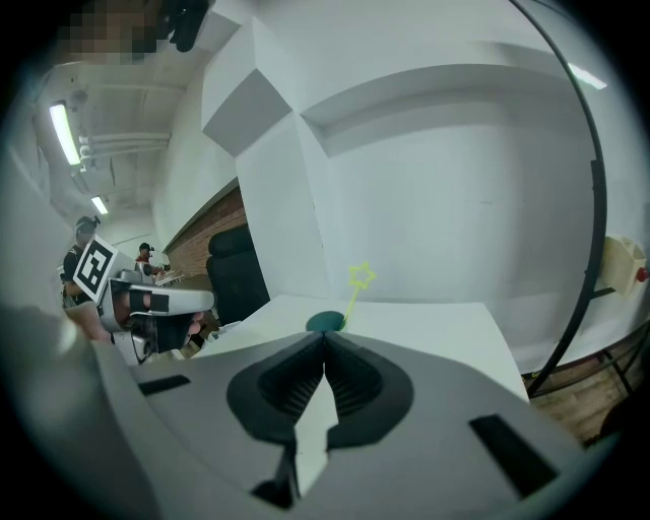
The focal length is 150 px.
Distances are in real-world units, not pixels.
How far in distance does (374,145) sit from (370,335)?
65.0cm

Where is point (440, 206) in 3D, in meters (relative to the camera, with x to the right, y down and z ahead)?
(0.416, -0.184, 0.460)

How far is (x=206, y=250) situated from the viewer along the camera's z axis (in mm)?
1548

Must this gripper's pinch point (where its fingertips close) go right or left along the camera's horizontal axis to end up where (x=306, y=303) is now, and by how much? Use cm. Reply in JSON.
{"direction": "left", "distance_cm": 6.7}

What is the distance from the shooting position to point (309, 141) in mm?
486

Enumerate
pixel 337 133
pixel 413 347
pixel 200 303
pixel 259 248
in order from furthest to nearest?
pixel 259 248, pixel 337 133, pixel 413 347, pixel 200 303

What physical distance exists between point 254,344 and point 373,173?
2.380ft

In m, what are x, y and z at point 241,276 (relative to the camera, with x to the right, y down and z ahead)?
(-0.530, 0.121, 0.901)

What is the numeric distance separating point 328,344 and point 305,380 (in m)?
0.026

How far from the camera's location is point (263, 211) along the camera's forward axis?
2.048 feet

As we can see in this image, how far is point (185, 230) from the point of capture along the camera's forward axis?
1.719m

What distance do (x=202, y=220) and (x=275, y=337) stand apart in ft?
5.413

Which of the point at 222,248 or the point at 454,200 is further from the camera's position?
the point at 222,248

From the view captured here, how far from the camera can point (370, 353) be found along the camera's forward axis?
0.219 ft

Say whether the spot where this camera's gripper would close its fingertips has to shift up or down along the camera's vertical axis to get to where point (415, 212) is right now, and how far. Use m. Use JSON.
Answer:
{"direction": "up", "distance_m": 0.220}

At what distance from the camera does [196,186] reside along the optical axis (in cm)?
102.0

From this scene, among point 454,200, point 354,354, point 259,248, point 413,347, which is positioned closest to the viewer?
point 354,354

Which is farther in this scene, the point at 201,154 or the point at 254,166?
the point at 201,154

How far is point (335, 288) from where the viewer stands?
586 millimetres

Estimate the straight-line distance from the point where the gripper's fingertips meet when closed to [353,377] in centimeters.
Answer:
4.6

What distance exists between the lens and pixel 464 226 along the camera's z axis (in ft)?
1.426

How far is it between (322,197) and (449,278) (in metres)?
0.593

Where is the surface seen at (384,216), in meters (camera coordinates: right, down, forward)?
(0.235, -0.161, 0.570)

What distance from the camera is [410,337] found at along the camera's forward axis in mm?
319

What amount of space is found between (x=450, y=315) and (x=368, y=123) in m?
0.720

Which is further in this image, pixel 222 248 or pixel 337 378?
pixel 222 248

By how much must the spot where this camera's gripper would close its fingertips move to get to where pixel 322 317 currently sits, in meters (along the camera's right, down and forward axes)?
(0.003, 0.071, 0.199)
